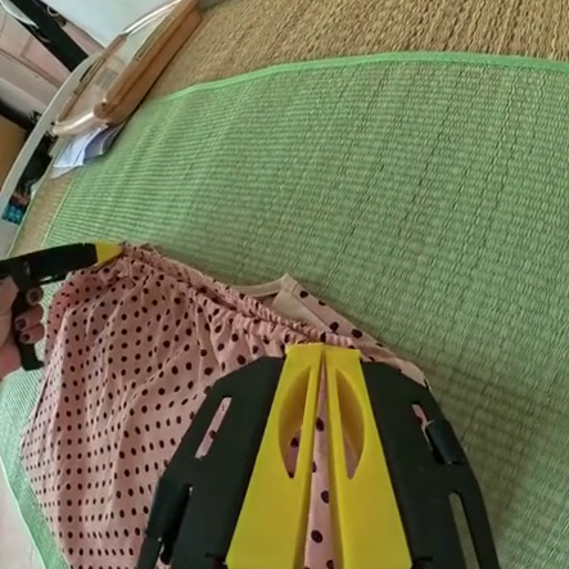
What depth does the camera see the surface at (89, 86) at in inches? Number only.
33.6

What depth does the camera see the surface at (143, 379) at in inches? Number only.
13.3

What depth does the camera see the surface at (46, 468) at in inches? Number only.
14.7

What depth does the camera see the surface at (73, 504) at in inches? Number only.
13.0

